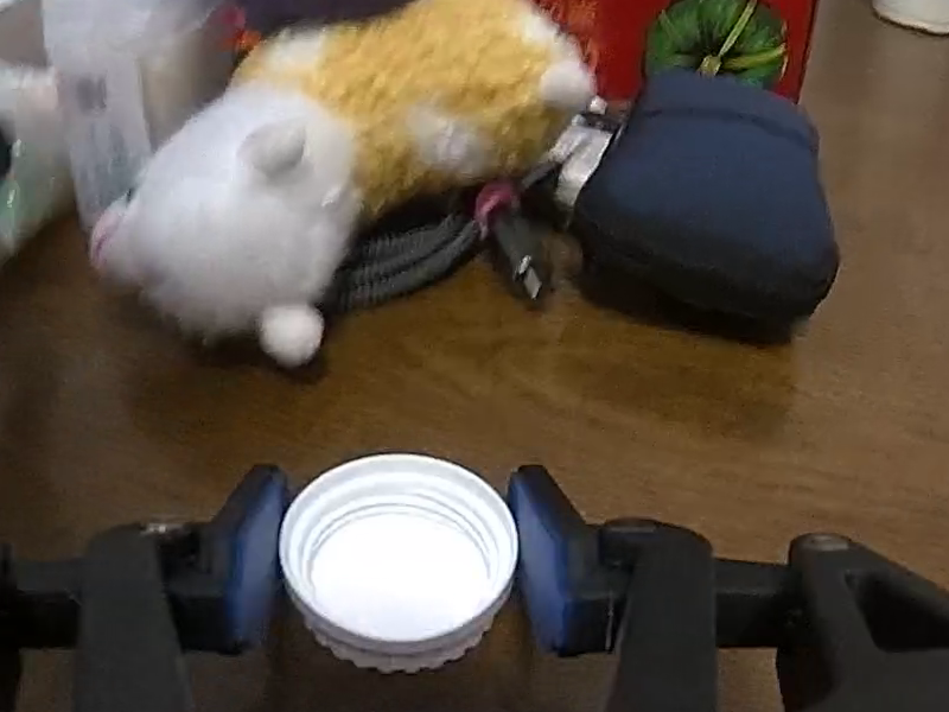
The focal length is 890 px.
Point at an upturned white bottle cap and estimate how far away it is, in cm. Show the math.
Position in the image: (397, 597)
Opposite edges: (279, 563), (515, 563)
Size in the image = 515 − 279 = 236 px
Actual size ≈ 3.1 cm
Distance = focal length × actual size ÷ size in the image = 890 × 3.1 ÷ 236 = 11.7 cm
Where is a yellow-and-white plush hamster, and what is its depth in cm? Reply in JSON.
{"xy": [374, 146], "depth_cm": 22.9}
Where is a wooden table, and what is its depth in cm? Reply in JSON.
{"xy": [931, 372], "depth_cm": 21.6}
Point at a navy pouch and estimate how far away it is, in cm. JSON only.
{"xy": [706, 194], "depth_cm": 21.8}
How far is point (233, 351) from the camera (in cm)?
22.6
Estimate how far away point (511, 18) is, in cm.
22.4
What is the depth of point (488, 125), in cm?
22.2
